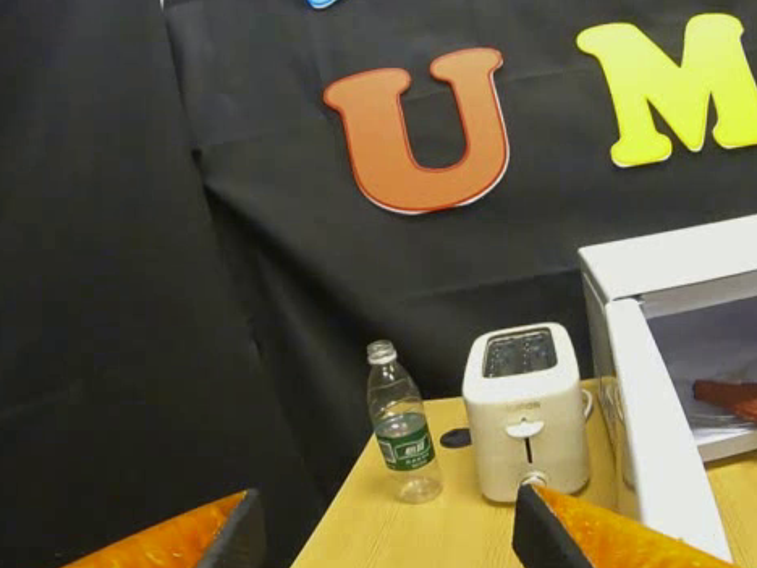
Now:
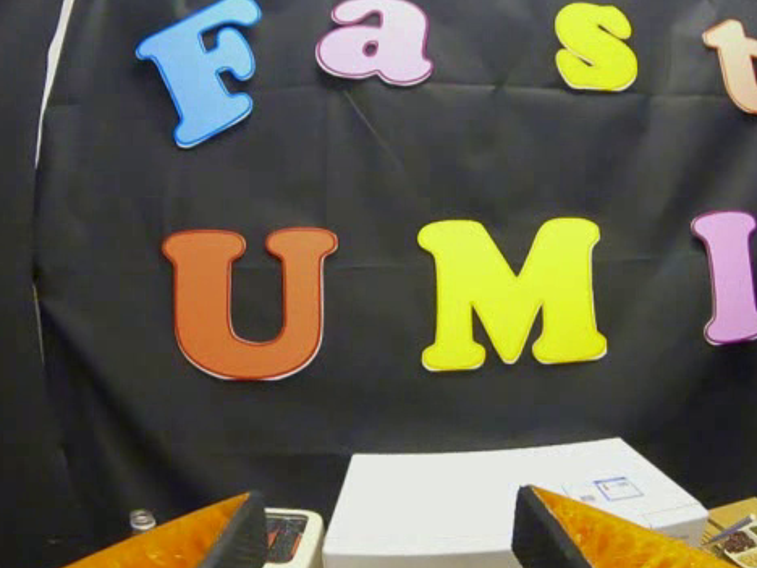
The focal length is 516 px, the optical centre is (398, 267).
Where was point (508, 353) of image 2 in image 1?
[692, 141]
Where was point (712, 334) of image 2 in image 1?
out of view
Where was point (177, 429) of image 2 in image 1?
[377, 282]
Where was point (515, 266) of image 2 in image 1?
[675, 58]
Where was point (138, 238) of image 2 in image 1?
[295, 96]
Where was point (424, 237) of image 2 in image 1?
[583, 41]
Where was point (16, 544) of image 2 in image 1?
[212, 450]
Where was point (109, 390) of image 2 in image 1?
[297, 255]
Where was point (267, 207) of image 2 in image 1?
[422, 41]
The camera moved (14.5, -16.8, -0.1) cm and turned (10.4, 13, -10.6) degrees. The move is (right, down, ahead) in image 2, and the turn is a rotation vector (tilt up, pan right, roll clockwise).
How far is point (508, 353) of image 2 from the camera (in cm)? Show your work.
Same point in image 1: (692, 141)
Lens distortion: too large to triangulate
Estimated depth ≈ 88.3 cm
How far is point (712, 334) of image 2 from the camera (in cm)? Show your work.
Same point in image 1: out of view, so can't triangulate
Estimated depth ≈ 86.3 cm
